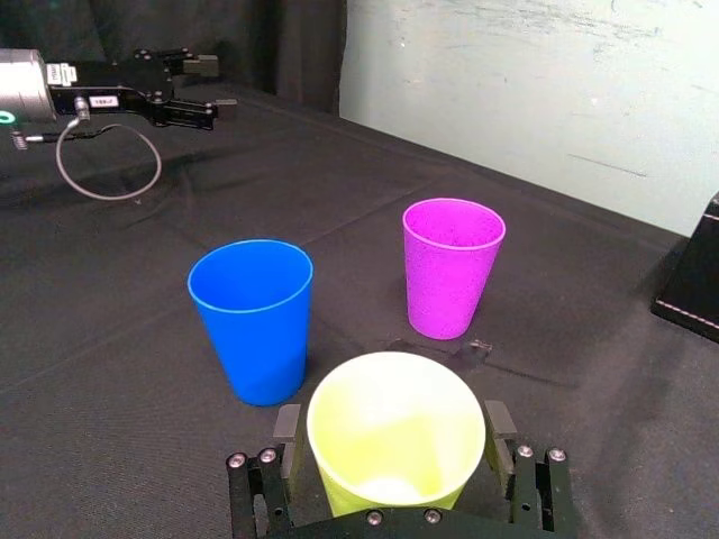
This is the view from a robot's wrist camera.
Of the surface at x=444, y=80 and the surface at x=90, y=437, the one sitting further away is the surface at x=444, y=80.
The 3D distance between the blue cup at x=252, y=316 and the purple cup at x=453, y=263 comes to 4.7 inches.
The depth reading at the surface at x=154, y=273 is 14.3 inches.
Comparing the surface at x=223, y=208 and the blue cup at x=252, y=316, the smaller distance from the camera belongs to the blue cup at x=252, y=316.
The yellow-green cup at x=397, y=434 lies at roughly 7.8 inches from the camera.
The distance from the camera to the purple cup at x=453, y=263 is 10.2 inches.
